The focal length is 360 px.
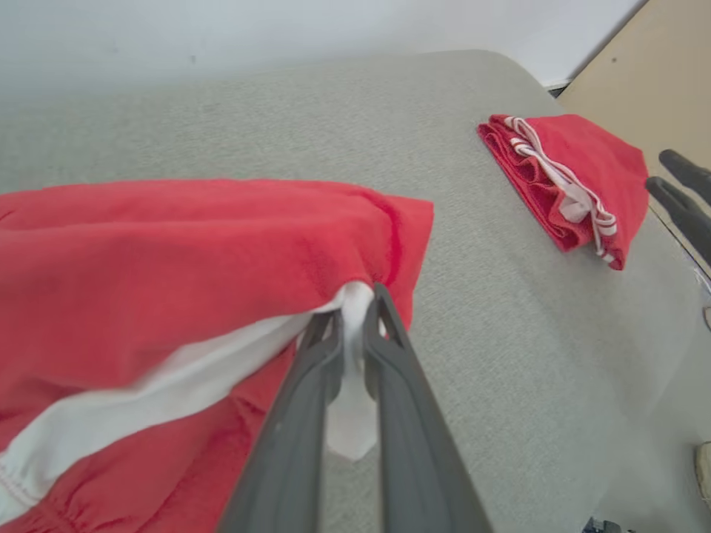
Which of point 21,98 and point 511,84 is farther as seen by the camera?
point 511,84

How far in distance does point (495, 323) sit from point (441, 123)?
0.22m

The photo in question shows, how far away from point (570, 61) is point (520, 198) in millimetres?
965

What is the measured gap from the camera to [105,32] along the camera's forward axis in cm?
34.8

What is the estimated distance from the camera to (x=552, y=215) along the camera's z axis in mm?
361

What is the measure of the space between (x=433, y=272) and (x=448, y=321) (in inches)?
1.55

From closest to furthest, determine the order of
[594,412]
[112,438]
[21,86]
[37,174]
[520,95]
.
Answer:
[112,438] < [37,174] < [594,412] < [21,86] < [520,95]

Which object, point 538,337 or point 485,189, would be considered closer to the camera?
point 538,337

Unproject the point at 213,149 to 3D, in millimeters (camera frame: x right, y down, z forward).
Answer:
(-107, -88, 266)

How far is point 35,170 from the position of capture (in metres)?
0.21

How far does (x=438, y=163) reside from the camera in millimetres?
346

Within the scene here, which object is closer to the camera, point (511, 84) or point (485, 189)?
point (485, 189)

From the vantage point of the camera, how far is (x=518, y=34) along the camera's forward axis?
79.8 cm

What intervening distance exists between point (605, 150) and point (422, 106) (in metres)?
0.23

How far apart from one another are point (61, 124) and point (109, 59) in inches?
7.74

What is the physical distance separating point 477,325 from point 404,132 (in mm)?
197

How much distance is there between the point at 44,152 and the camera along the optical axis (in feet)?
0.73

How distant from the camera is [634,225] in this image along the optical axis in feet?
1.34

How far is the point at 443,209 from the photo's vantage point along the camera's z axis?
0.32 metres

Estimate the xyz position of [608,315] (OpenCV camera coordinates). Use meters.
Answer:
(0.245, 0.048, 0.354)

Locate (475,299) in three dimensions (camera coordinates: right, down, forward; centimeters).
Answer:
(9.3, 2.6, 28.7)

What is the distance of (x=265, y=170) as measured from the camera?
0.887ft

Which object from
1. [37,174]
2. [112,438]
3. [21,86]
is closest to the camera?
[112,438]
